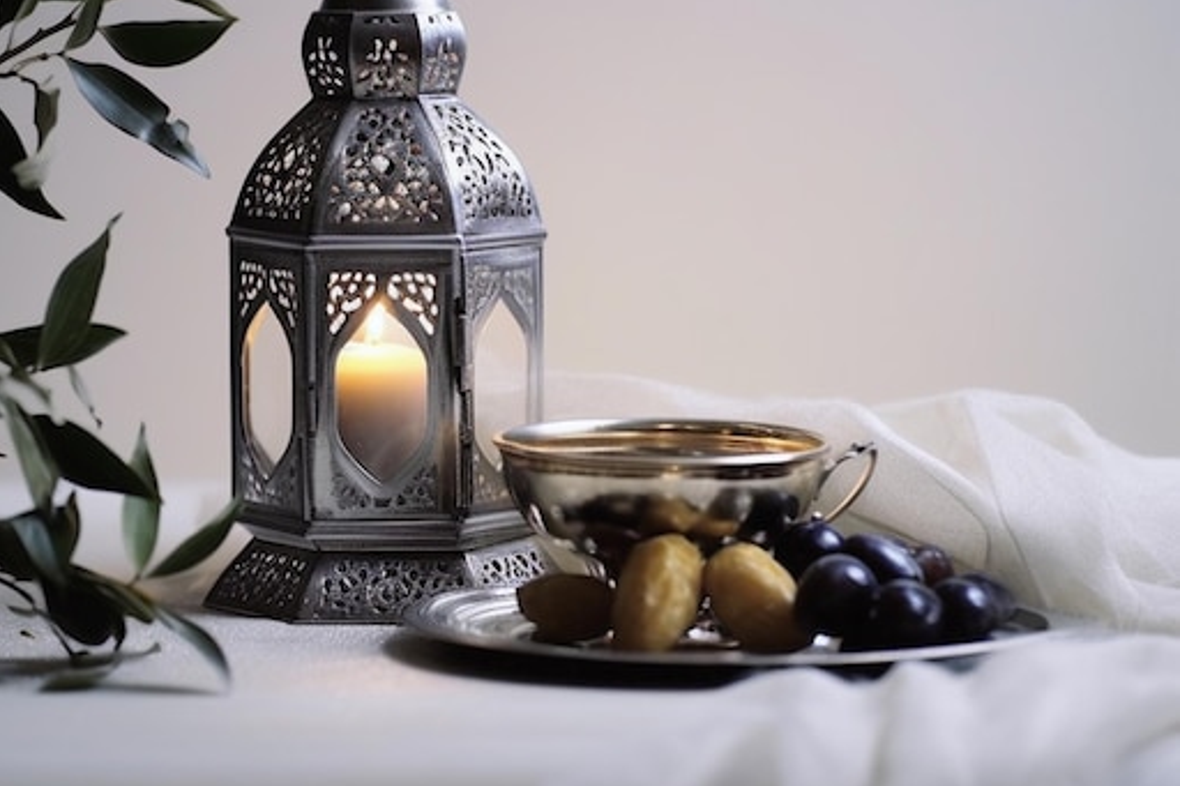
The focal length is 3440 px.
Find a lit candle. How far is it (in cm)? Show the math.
Location: (381, 397)
Edges: (376, 305), (386, 478)
Size in the image = √((386 - 376)² + (478 - 305)²) = 173 px
True size ≈ 5.8 cm
Distance from the camera = focal length × true size / size in the image = 3440 × 5.8 / 173 = 115.3 cm
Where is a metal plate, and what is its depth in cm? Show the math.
Location: (694, 653)
Edges: (404, 621), (1045, 630)
Size in the image = √((1045 - 404)² + (630 - 621)²) = 641 px
True size ≈ 20.4 cm
Distance from the camera = focal length × true size / size in the image = 3440 × 20.4 / 641 = 109.5 cm
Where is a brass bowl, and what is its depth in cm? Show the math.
Location: (669, 480)
Edges: (508, 485), (872, 471)
Size in the image = √((872 - 508)² + (485 - 471)²) = 364 px
True size ≈ 11.4 cm
Distance from the camera = focal length × true size / size in the image = 3440 × 11.4 / 364 = 107.7 cm
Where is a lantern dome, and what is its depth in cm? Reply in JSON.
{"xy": [381, 111], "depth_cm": 117.4}
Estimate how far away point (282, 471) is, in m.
1.16
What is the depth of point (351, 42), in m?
1.17
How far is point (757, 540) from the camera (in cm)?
108.9
